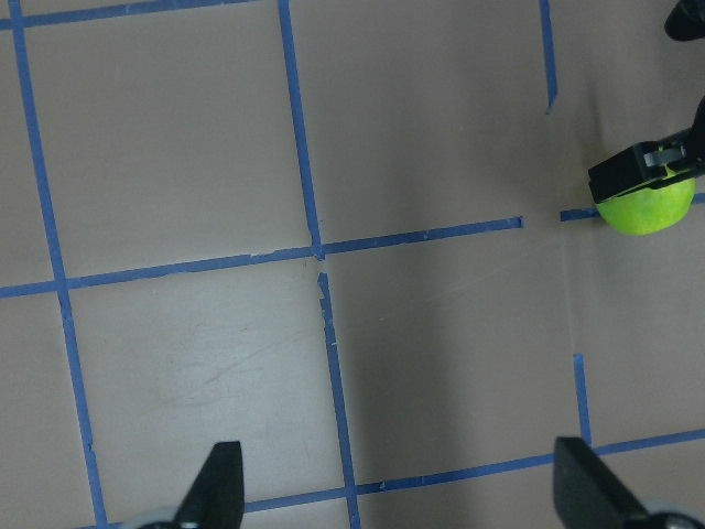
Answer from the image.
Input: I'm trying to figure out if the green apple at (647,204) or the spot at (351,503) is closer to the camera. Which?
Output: The green apple at (647,204)
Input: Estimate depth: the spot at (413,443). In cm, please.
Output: 49.9 centimetres
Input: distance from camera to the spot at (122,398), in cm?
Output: 48.0 centimetres
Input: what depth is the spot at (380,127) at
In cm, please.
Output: 47.7 centimetres
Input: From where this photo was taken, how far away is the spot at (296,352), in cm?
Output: 48.7 centimetres
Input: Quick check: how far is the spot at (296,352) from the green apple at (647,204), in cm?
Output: 33.4 centimetres
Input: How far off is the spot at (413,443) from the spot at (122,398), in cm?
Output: 28.0 centimetres
